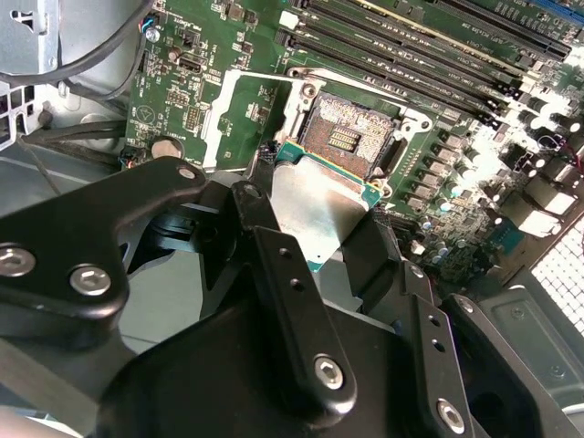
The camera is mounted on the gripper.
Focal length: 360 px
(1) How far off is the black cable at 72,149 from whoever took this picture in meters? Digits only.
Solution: 0.268
